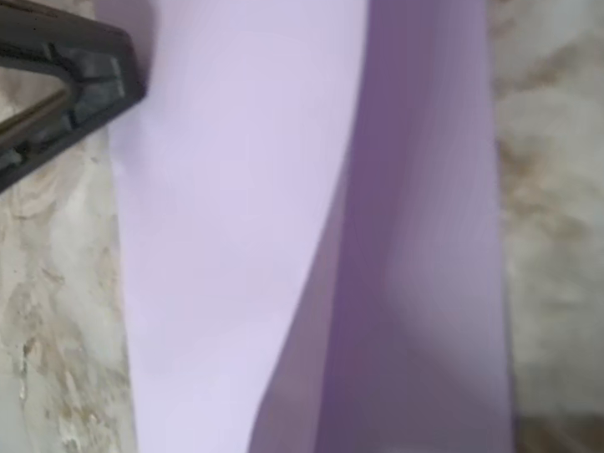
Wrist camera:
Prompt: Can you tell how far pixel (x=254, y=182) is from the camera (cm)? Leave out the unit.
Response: 10.4

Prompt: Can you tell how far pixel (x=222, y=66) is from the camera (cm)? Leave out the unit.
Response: 10.4

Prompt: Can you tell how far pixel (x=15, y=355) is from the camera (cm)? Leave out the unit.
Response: 22.1

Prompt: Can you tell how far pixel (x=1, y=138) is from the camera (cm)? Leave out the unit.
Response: 12.4

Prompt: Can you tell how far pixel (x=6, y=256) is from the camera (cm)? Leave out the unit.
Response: 21.3

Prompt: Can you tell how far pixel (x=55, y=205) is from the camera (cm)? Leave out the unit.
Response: 17.5

